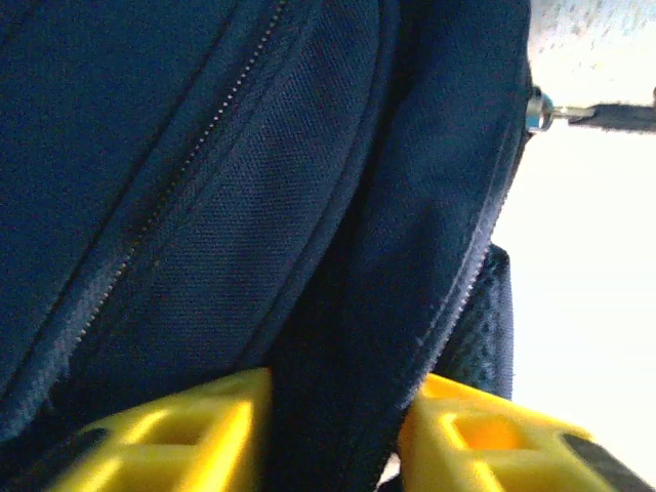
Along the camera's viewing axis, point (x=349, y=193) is 8.6 centimetres out.
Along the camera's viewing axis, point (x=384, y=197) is 8.1 centimetres out.
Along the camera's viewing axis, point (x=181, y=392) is 7.9 centimetres out.
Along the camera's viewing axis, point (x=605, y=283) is 15.2 centimetres out.
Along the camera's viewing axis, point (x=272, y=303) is 8.0 centimetres out.
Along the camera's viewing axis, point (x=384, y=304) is 7.7 centimetres out.
